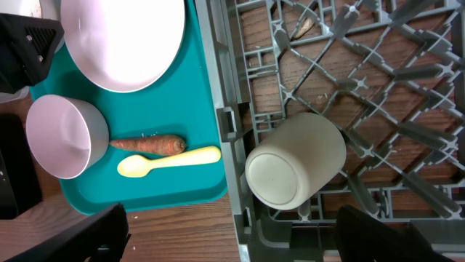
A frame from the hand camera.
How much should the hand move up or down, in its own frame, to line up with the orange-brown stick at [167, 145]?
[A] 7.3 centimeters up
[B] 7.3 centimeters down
[B]

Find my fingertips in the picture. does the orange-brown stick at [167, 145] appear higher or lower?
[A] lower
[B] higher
[B]

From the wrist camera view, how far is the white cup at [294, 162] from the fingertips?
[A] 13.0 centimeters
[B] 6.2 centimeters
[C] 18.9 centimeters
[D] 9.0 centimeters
[D]

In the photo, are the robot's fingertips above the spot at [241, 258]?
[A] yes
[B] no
[A]

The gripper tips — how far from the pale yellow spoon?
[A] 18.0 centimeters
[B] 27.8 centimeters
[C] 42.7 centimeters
[B]

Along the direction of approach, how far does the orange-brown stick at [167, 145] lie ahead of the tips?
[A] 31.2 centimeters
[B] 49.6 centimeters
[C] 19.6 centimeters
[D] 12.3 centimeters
[C]

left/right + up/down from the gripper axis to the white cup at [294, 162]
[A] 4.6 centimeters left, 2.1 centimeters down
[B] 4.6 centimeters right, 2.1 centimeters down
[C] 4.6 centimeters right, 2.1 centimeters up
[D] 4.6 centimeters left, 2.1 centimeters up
[B]

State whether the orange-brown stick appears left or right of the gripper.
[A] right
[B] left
[B]

